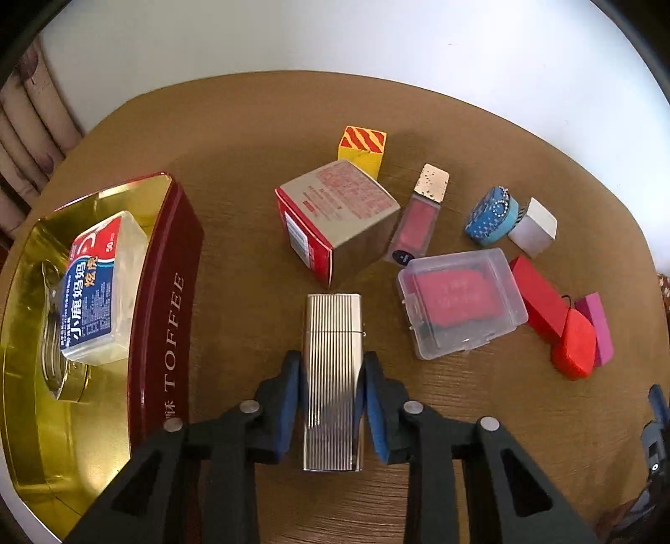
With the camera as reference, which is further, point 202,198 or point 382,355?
point 202,198

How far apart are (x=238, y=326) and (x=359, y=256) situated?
2.82 inches

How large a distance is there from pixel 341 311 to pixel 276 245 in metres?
0.061

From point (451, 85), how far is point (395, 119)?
6.62 inches

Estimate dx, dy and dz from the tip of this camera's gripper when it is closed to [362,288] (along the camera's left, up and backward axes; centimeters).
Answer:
(-1.6, 3.4, -0.7)

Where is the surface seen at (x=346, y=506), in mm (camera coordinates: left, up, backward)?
(-7, -107, -91)

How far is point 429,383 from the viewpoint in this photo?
117 millimetres

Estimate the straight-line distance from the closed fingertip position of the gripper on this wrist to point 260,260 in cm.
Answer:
6.6

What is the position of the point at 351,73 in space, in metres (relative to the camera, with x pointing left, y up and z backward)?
(-0.028, 0.315, -0.283)

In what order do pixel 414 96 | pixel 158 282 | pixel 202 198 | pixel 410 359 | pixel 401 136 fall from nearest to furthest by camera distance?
pixel 158 282 < pixel 410 359 < pixel 202 198 < pixel 401 136 < pixel 414 96

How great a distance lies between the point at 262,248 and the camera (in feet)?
0.482

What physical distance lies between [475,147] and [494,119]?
4.65 inches

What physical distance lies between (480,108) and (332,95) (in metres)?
0.213

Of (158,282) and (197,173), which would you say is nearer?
(158,282)

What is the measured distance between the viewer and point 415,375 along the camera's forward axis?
119mm

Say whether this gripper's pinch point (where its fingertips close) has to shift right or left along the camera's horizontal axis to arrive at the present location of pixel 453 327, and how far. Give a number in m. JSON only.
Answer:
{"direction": "right", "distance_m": 0.057}

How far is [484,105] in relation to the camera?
0.844ft

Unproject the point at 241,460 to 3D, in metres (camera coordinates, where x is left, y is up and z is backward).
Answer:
(0.024, -0.045, -0.053)

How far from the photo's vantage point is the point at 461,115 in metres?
0.229

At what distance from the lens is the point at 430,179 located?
15.1 centimetres

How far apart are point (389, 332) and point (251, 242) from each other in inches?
3.72

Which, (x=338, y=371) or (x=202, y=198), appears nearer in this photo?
(x=338, y=371)

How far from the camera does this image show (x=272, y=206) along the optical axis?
16.0cm

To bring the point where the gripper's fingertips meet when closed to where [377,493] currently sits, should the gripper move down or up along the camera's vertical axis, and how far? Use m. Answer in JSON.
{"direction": "down", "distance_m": 0.066}

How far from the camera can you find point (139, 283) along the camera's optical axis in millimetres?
90

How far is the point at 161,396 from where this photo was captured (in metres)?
0.089

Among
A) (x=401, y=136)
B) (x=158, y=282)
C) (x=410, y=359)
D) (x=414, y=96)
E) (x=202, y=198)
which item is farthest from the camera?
(x=414, y=96)
